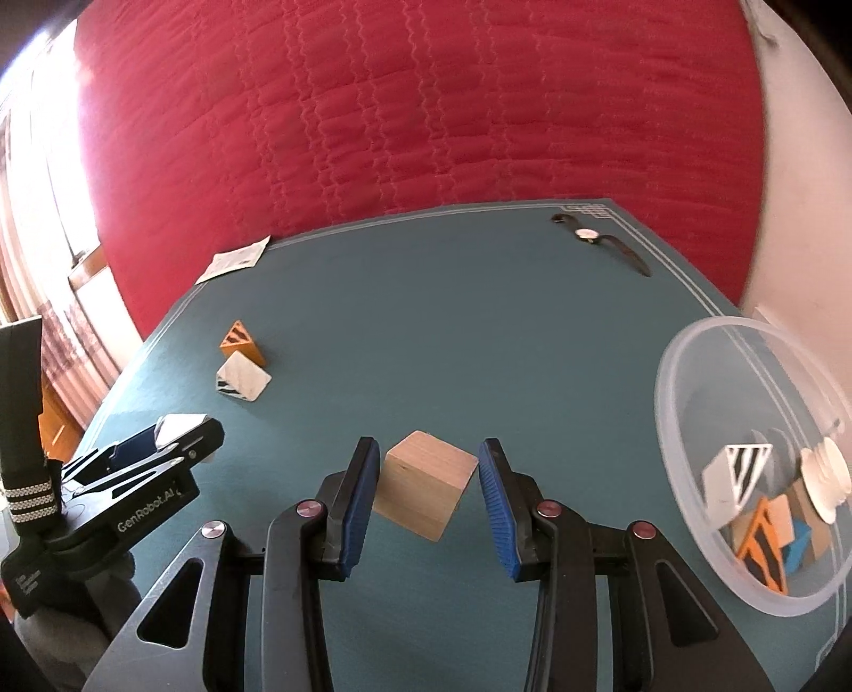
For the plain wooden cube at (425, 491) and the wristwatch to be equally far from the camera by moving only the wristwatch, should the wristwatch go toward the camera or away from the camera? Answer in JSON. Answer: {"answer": "toward the camera"}
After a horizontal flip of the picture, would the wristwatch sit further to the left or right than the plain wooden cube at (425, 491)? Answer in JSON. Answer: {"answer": "left"}
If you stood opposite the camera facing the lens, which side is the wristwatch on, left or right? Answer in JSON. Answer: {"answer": "left"}
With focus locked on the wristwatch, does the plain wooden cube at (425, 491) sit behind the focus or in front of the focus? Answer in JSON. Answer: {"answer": "in front of the focus"}
